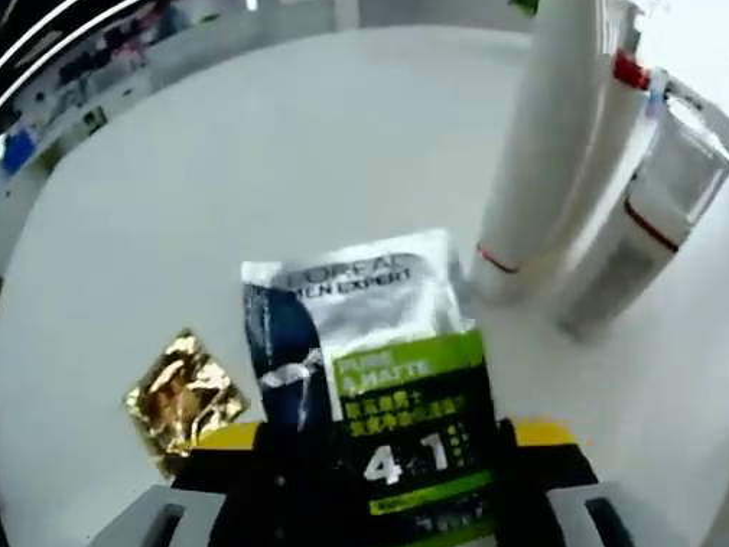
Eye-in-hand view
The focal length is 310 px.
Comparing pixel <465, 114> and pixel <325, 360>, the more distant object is pixel <465, 114>.
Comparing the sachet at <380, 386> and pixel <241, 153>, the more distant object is pixel <241, 153>.
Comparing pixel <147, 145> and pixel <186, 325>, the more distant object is pixel <147, 145>.
